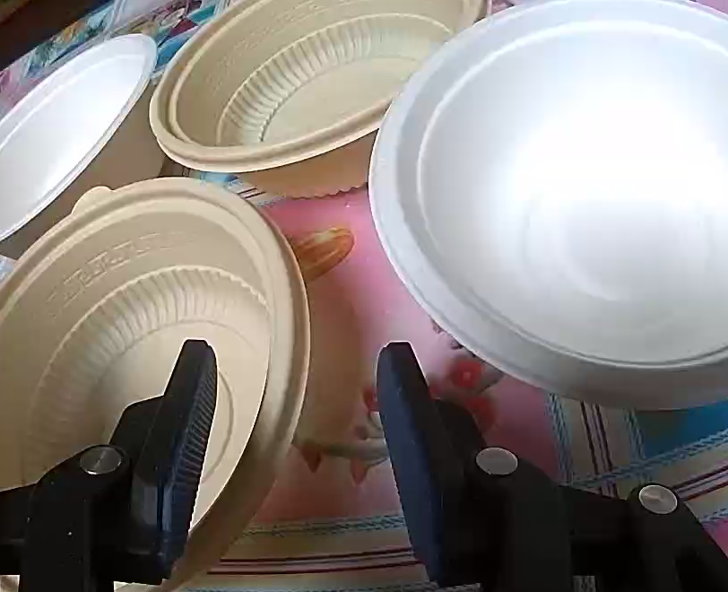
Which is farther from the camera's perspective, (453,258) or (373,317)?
(373,317)

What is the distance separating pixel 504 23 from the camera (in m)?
0.152

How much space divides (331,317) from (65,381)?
0.337 feet

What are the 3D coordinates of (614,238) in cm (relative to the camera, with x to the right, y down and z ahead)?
(7.7, -1.5, 15.5)

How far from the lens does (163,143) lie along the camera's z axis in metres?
0.188

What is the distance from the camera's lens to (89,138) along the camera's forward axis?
28.6cm

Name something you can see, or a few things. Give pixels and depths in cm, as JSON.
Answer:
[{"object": "small white foam bowl", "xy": [50, 143], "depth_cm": 28.1}, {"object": "deep beige ribbed bowl", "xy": [319, 63], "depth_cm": 25.7}, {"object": "large white foam bowl", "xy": [624, 197], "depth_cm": 15.9}, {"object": "shallow beige ribbed pulp bowl", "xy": [122, 323], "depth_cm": 19.2}]

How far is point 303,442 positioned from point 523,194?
0.102 meters

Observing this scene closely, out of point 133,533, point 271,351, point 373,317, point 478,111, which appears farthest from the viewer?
point 373,317

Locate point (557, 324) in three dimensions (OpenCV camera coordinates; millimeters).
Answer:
(55, 9, 151)

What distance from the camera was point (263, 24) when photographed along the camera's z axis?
0.796 ft

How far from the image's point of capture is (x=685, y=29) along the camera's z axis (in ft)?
0.437

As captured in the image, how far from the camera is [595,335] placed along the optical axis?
0.473ft

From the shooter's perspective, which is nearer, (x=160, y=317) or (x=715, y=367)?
(x=715, y=367)

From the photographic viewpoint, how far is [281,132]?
0.242 meters

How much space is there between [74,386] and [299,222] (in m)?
0.107

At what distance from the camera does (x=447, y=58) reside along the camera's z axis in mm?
150

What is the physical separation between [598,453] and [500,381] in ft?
0.113
